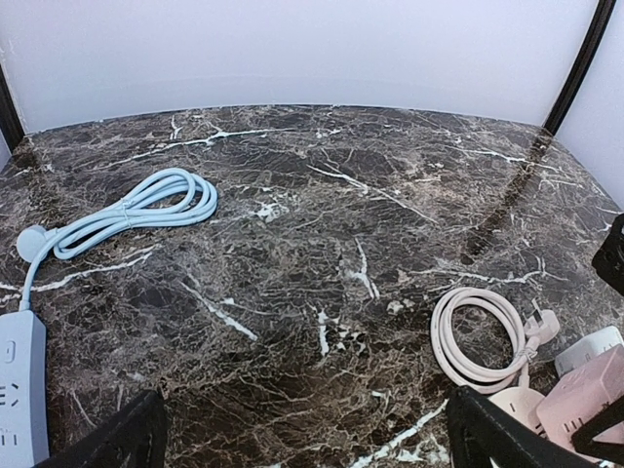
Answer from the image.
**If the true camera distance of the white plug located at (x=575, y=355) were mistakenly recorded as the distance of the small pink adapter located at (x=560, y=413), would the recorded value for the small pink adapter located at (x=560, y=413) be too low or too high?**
Too high.

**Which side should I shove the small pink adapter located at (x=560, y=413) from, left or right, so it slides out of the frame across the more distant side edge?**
Right.

